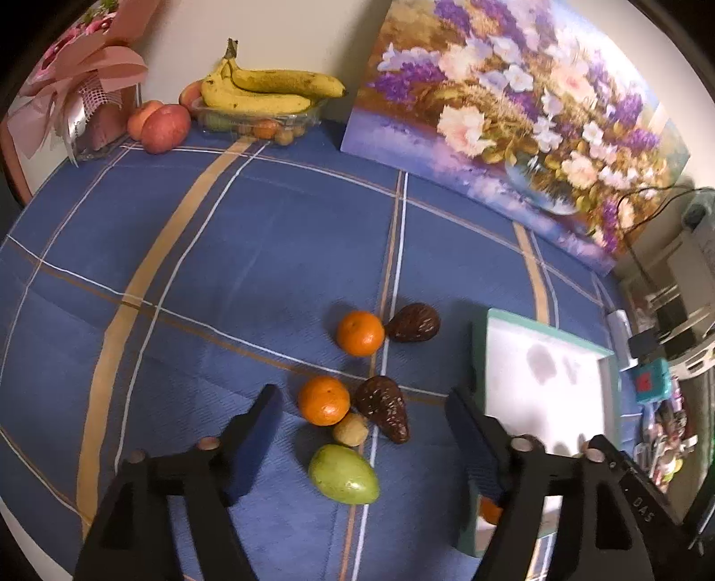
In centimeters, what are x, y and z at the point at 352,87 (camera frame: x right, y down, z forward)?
(-1.3, -34.8, 31.5)

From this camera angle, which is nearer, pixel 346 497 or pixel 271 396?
pixel 271 396

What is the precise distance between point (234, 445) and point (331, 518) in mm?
144

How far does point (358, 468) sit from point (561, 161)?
0.457m

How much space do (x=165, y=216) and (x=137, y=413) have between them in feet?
0.642

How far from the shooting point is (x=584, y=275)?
0.395m

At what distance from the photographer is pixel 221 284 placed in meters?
0.210

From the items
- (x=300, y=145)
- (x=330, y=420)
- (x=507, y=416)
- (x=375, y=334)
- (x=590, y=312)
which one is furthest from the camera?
(x=590, y=312)

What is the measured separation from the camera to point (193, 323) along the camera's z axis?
190mm

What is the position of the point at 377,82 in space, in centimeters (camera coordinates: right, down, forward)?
(2.0, -28.7, 25.1)

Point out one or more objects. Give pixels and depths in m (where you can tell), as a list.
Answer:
- clear container [250,127]
- pink gift box [86,98]
- green fruit [344,473]: 0.148 m
- small tan fruit [351,430]: 0.173 m

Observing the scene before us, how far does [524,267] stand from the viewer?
32.5cm

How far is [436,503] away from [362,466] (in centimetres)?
8.8

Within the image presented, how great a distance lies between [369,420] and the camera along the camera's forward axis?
0.198 m

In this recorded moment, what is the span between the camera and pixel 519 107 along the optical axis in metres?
0.239

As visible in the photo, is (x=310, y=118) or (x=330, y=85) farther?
(x=310, y=118)

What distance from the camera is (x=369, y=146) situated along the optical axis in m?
0.322

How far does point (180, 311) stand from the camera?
7.48 inches
